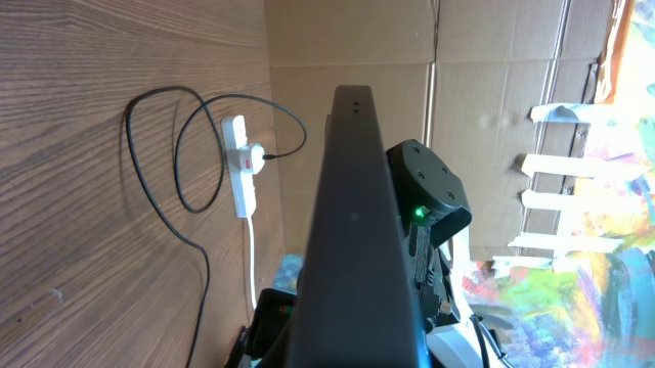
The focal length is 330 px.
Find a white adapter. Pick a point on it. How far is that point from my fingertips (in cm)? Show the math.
Where the fingertips would meet: at (325, 302), depth ~ 9.5 cm
White adapter: at (244, 153), depth ~ 62.1 cm
Forward = object depth - fingertip depth = 62.1 - 9.5 = 52.6 cm
Right of the fingertips ~ -15.6 cm
Down from the fingertips ~ -9.1 cm
Total distance = sqrt(forward**2 + right**2 + down**2) = sqrt(52.6**2 + (-15.6)**2 + (-9.1)**2) = 55.6 cm
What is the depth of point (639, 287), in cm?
103.8
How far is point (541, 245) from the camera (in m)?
1.021
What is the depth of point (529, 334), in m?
1.137
